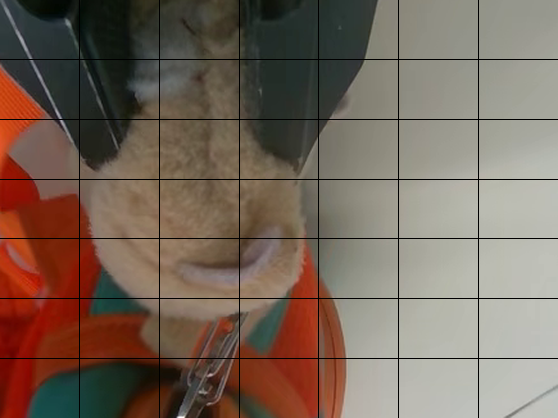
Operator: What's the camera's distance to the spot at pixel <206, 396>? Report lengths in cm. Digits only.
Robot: 9.3
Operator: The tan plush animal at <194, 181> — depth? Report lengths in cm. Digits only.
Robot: 7.0
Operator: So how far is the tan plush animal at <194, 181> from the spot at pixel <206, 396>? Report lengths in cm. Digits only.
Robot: 4.5
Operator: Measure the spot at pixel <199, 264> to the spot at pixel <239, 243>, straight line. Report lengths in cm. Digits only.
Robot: 0.7
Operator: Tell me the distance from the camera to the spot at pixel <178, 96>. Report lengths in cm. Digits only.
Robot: 6.8
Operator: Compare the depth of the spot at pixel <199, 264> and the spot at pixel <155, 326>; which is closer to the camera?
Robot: spot at pixel <199, 264>
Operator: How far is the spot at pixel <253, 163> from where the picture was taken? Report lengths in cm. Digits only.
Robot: 7.1
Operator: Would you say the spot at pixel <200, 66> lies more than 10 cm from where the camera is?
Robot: No
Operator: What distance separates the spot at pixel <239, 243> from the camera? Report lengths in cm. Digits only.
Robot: 7.5
